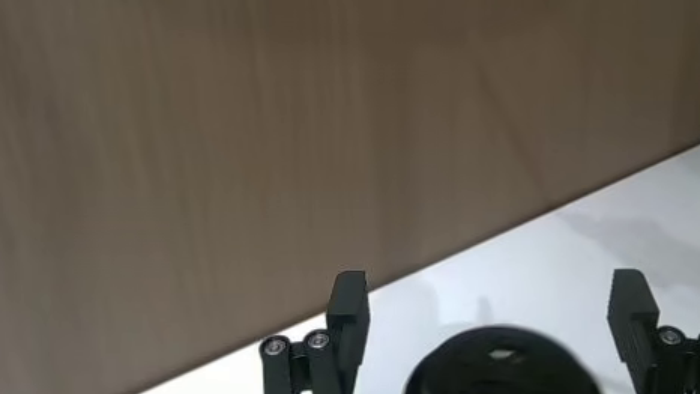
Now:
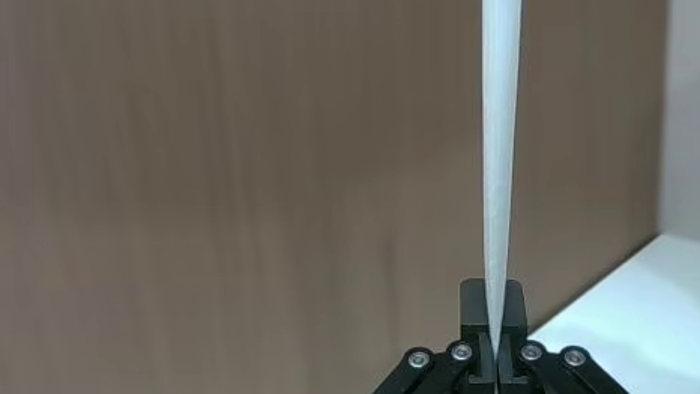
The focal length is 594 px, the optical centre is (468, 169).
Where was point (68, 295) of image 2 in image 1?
[283, 45]
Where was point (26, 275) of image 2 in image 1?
[258, 24]
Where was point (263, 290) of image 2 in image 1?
[418, 71]
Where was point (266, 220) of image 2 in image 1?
[422, 12]
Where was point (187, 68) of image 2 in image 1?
out of view
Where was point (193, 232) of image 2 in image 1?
[367, 12]
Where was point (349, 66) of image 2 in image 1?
out of view
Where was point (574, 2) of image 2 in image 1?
out of view
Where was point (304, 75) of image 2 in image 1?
out of view
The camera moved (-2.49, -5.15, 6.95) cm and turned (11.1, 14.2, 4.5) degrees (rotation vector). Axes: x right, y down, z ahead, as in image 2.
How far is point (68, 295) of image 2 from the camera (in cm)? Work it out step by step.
Same point in image 1: (283, 45)
Lens distortion: small
Without the rotation = (283, 45) rotated by (-11.1, -14.2, -4.5) degrees = (104, 177)
Parallax in y = 177 − 295 = -118 px
Pixels from centre = 177 − 169 = 8 px
Depth = (focal length × move down − pixels from centre × move ahead) / parallax = (594 × (-5.15) − 8 × 6.95) / (-118) = (-3059.1 − 55.6) / (-118) = -3114.7 / (-118) = 26.4 cm
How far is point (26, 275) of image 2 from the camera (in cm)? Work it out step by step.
Same point in image 1: (258, 24)
Lens distortion: too large to triangulate
Estimated depth ≈ 24.3 cm
